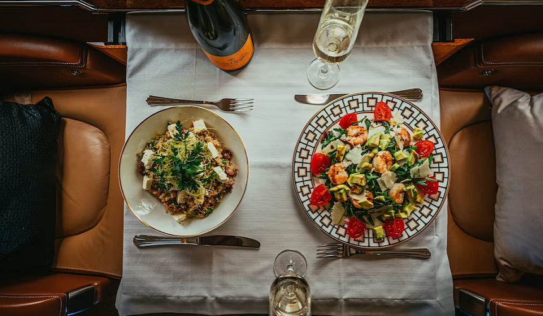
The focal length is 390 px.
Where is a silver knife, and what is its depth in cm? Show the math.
Pixel: (194, 241)
Edge pixels: (132, 239), (259, 243)
Span in pixels = √((259 - 132)² + (243 - 239)²) = 127 px
Real span ≈ 23.8 cm
Distance = focal length · real span / span in pixels = 390 · 23.8 / 127 = 73.1 cm
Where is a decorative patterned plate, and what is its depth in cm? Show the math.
Pixel: (367, 110)
Edge pixels: (297, 141), (446, 192)
Span in pixels = √((446 - 297)² + (192 - 141)²) = 157 px
Real span ≈ 28.0 cm
Distance = focal length · real span / span in pixels = 390 · 28.0 / 157 = 69.6 cm
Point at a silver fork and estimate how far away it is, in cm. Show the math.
Pixel: (351, 251)
Edge pixels: (317, 250), (430, 254)
Span in pixels = √((430 - 317)² + (254 - 250)²) = 113 px
Real span ≈ 21.2 cm
Distance = focal length · real span / span in pixels = 390 · 21.2 / 113 = 73.2 cm
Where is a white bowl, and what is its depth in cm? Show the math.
Pixel: (151, 203)
Edge pixels: (137, 218), (225, 121)
Span in pixels = √((225 - 137)² + (218 - 121)²) = 131 px
Real span ≈ 23.2 cm
Distance = focal length · real span / span in pixels = 390 · 23.2 / 131 = 69.1 cm
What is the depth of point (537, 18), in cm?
72.5
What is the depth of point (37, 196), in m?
0.788
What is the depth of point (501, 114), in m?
0.788
